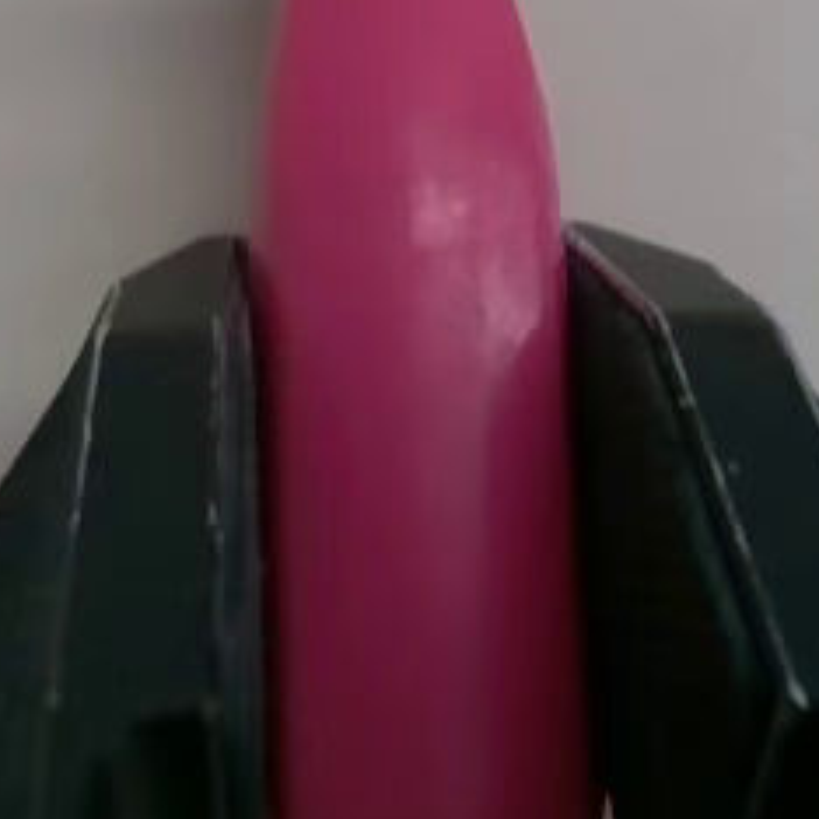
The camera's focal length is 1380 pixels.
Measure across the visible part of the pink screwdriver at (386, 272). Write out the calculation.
True size ≈ 1.9 cm
Edges: (253, 279), (561, 263)
Size in pixels = √((561 − 253)² + (279 − 263)²) = 308 px
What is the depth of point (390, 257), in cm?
8.2
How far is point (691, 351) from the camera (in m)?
0.07
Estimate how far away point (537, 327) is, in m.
0.08
